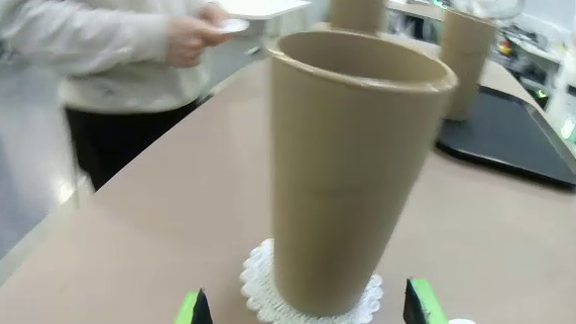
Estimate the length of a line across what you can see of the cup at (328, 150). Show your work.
True size ≈ 15.5 cm
Opposite edges: (275, 279), (376, 35)
Size in pixels = √((376 - 275)² + (279 - 35)²) = 264 px
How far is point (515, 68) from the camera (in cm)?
228.1
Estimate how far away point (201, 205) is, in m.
0.289
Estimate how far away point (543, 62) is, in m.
2.242
